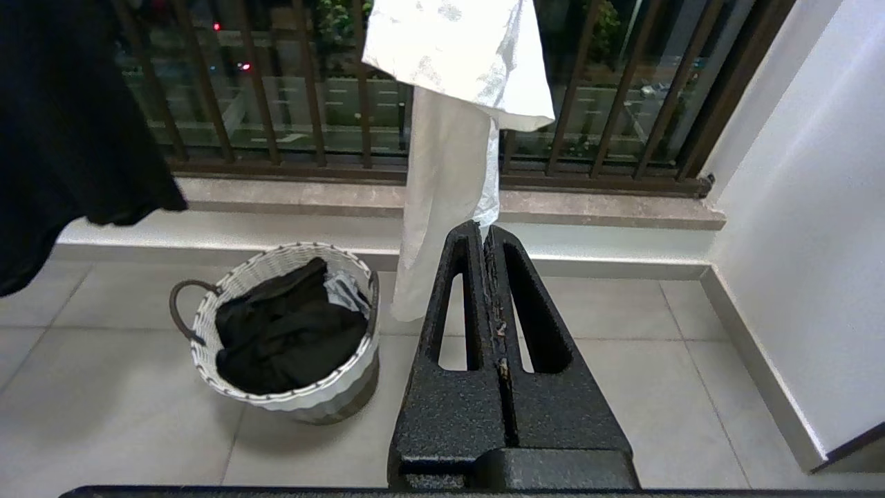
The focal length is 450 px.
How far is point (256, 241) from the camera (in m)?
1.35
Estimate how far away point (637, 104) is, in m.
1.19
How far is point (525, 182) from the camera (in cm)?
127.1
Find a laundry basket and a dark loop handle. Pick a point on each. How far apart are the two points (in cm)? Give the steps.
Laundry basket: at (321, 396), depth ≈ 84.8 cm
Dark loop handle: at (210, 288), depth ≈ 92.6 cm
Offset in the image plane ≈ 32.3 cm
Depth offset = 92.6 - 84.8 = 7.8 cm
Straight-line distance = √(offset in the image plane² + depth offset²) = √(32.3² + 7.8²) = 33.2 cm
